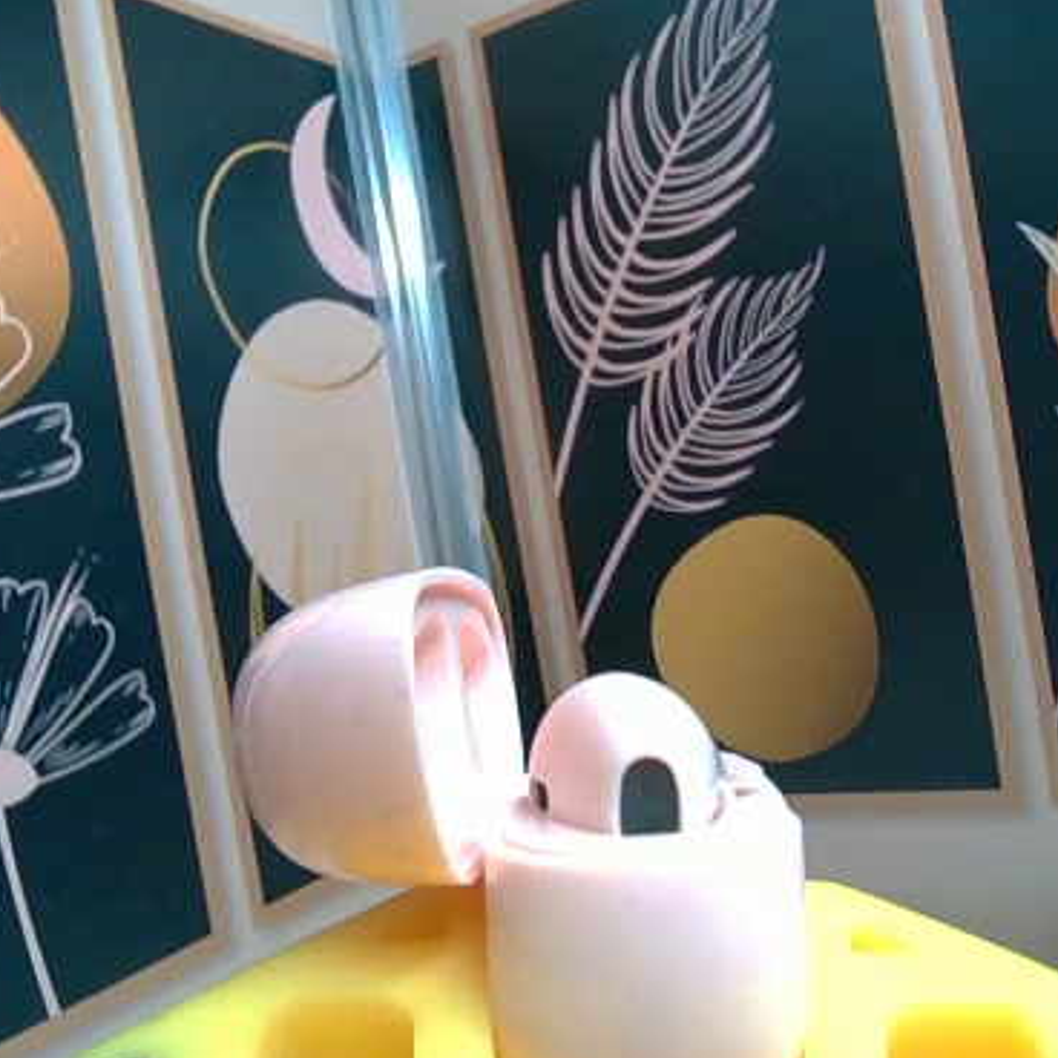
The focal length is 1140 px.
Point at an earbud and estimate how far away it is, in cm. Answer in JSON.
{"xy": [622, 757], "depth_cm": 7.0}
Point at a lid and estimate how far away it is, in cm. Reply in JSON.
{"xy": [378, 728], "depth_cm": 7.3}
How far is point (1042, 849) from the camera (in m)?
0.746
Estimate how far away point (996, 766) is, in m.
0.758
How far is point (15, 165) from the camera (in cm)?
66.1
